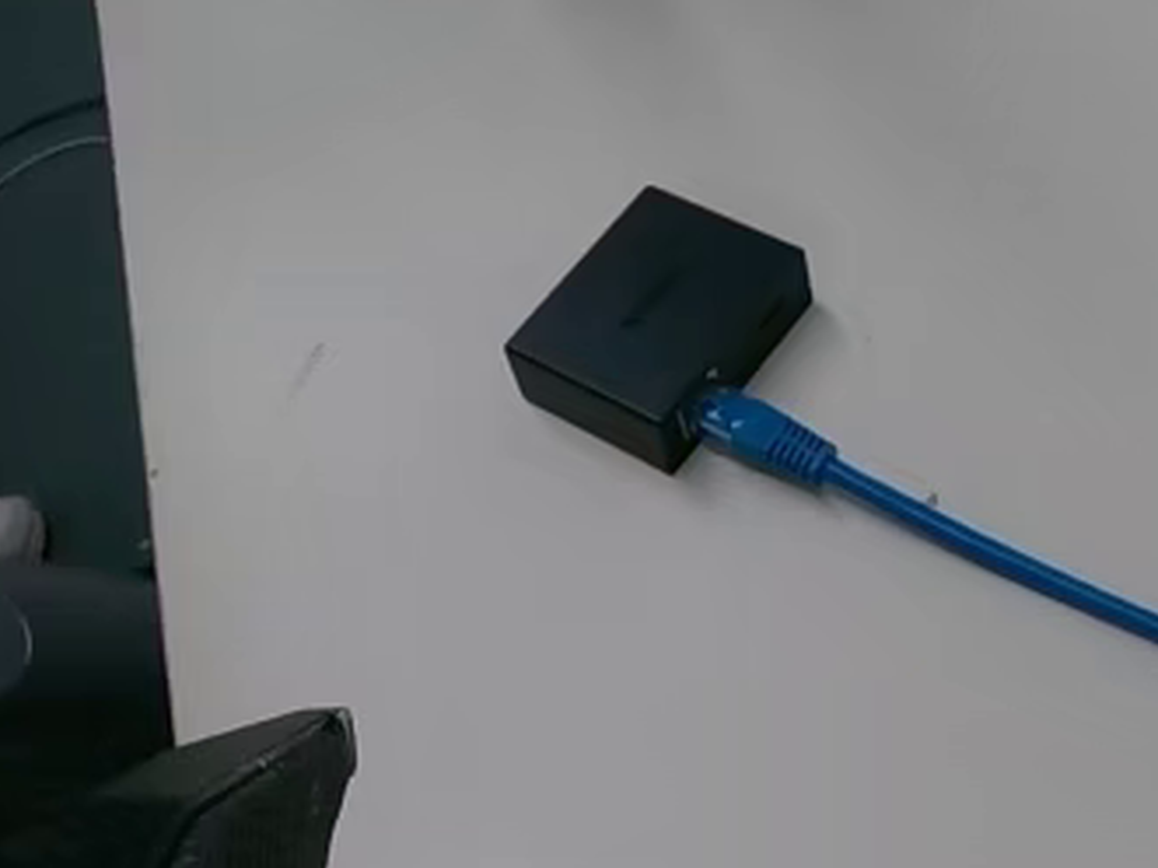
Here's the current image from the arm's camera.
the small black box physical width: 5.5 centimeters
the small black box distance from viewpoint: 28.6 centimeters
